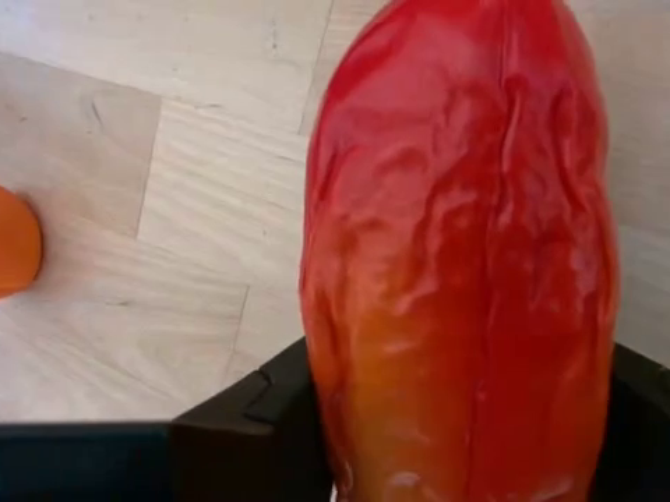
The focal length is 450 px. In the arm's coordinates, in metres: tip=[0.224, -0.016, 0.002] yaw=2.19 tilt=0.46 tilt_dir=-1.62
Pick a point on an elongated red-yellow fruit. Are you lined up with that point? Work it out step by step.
Elongated red-yellow fruit: pixel (458, 286)
Where the gripper would land: (441, 329)
Offset right in the picture ~ 0.015 m
Offset up in the picture ~ 0.018 m
Picture right, in the arm's axes = (cos(yaw), sin(yaw)) = (cos(2.19), sin(2.19)) = (-0.580, 0.814)
Picture up, in the arm's axes = (-sin(yaw), cos(yaw)) = (-0.814, -0.580)
Move = offset right * picture right + offset up * picture up = 0.015 * (-0.580, 0.814) + 0.018 * (-0.814, -0.580) = (-0.023, 0.002) m
Target = tip + move = (0.224, -0.016) + (-0.023, 0.002) = (0.201, -0.014) m
Length of the move = sqrt((-0.023)**2 + 0.002**2) = 0.023 m
Lined up (within 0.02 m)? 0.023 >= 0.02, so no
